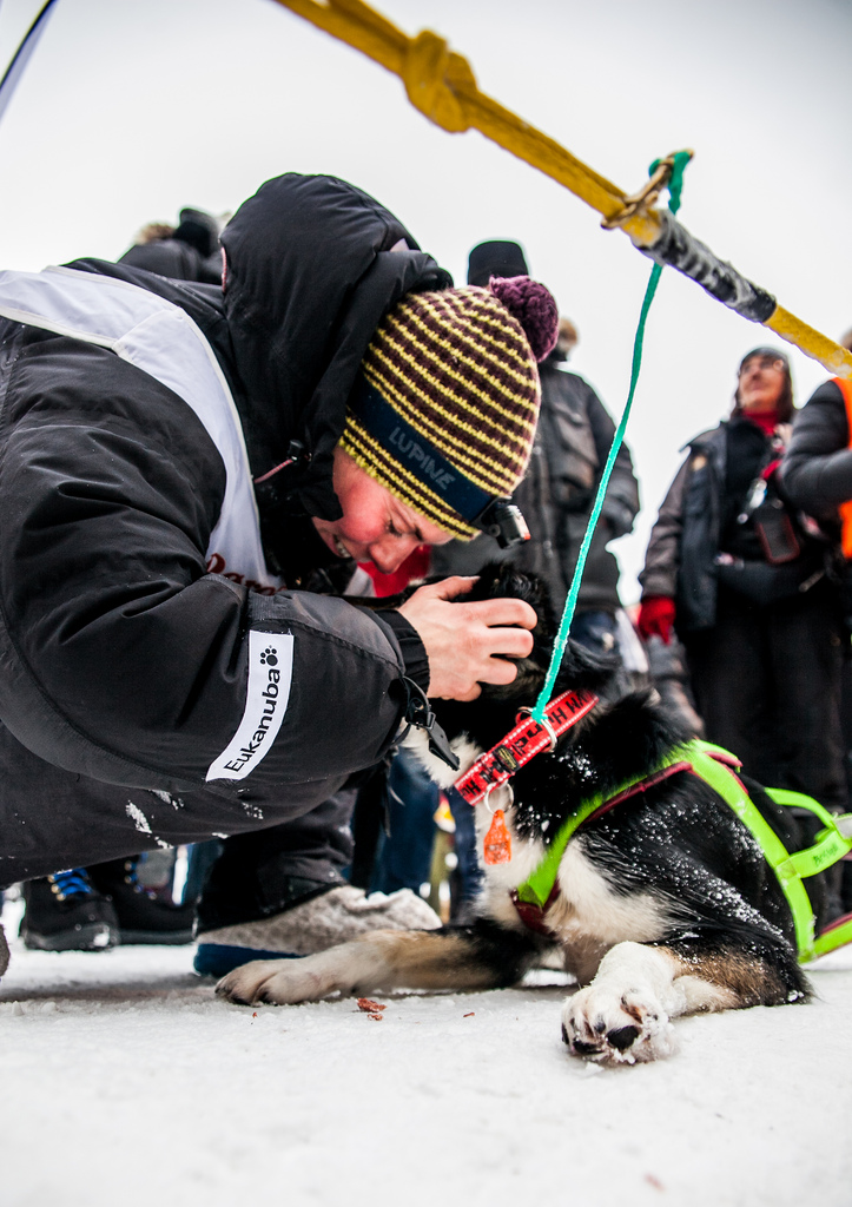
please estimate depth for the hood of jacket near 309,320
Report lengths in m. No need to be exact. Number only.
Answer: 1.06
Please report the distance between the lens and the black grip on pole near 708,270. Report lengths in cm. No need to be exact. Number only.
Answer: 79
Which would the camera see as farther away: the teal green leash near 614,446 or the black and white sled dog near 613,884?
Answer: black and white sled dog
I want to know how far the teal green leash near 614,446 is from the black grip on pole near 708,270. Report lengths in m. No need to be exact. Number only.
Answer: 0.16
